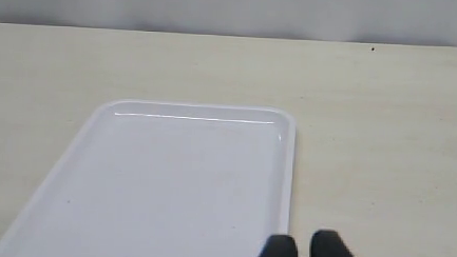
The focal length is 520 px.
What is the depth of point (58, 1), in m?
0.684
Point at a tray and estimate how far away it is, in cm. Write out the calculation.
Pixel: (149, 222)
Opposite edges: (26, 206), (287, 222)
Span in the image = √((287 - 26)² + (222 - 206)²) = 261 px
True span ≈ 19.2 cm
Distance = focal length · true span / span in the image = 520 · 19.2 / 261 = 38.3 cm
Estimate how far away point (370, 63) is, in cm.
62.0
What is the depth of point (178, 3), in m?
0.670
